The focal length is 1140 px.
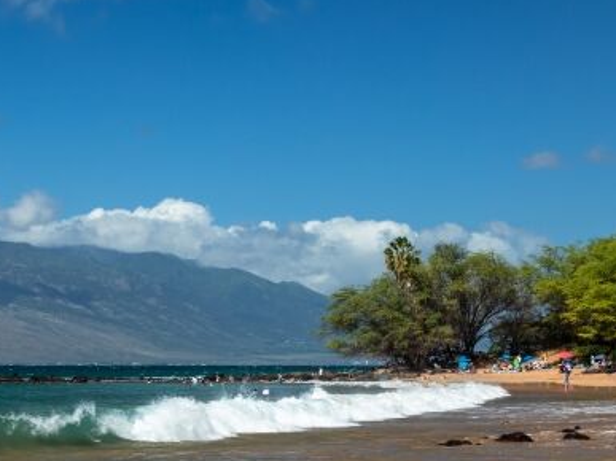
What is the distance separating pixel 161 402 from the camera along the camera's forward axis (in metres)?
41.4

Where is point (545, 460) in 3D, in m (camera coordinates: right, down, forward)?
(5.00, 4.94, 25.24)

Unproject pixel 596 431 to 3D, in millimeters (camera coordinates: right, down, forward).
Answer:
(8193, 5829, 34195)

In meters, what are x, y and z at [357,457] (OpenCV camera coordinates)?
(1.08, 5.17, 26.23)

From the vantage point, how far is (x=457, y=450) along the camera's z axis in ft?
91.4

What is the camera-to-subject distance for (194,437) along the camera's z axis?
118 feet

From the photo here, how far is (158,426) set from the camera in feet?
118

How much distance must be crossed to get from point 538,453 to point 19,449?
43.3 ft

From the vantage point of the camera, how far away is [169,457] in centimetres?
2706

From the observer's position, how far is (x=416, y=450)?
28.1 metres

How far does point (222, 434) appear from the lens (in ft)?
122

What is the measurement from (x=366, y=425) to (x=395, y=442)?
31.8 feet

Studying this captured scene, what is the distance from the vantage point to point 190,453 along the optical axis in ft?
92.2

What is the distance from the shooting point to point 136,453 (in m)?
28.4
